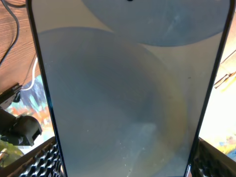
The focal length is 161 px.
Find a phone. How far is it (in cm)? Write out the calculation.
Location: (130, 98)
Opposite edges: (46, 88), (211, 88)
Apparent size = 211 - 46 = 165 px
Physical size ≈ 7.9 cm
Depth = focal length × physical size / apparent size = 161 × 7.9 / 165 = 7.7 cm
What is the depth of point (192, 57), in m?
0.070
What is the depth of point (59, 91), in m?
0.077
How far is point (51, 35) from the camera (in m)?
0.068
